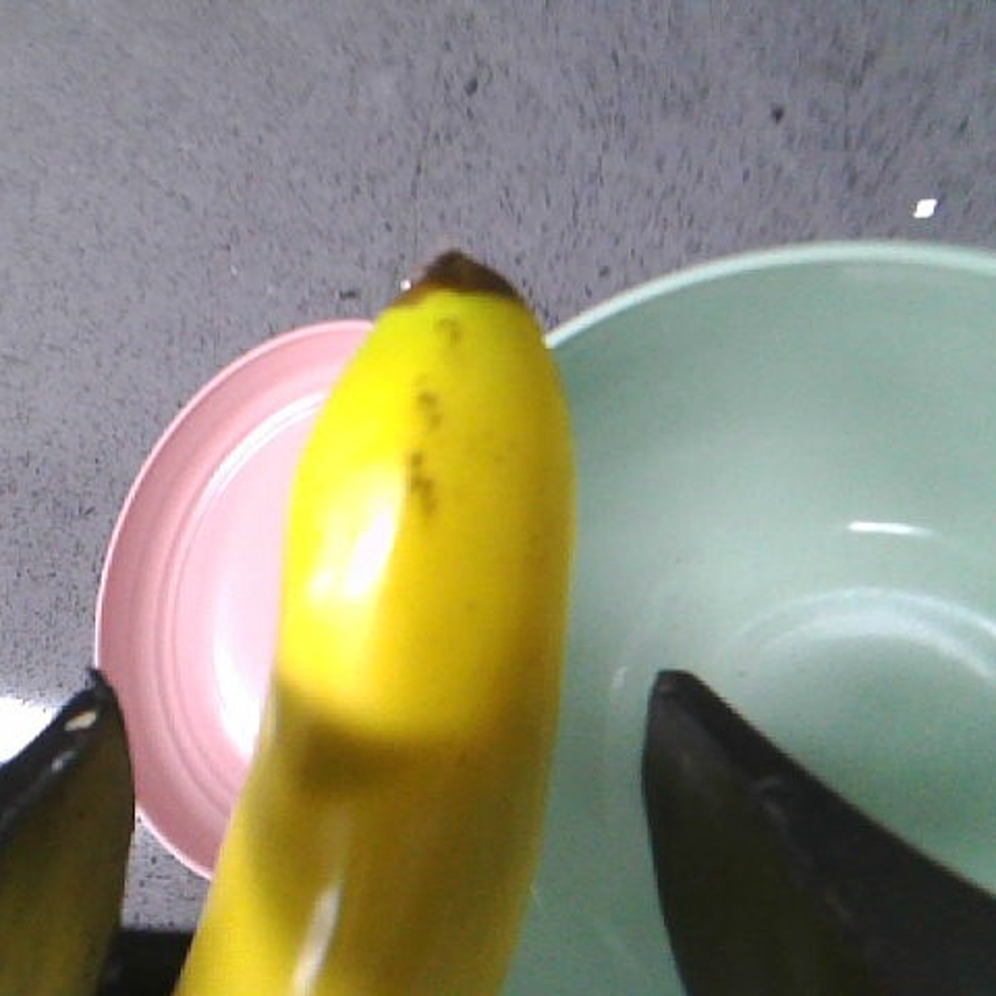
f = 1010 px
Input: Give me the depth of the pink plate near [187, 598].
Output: 41.4 cm.
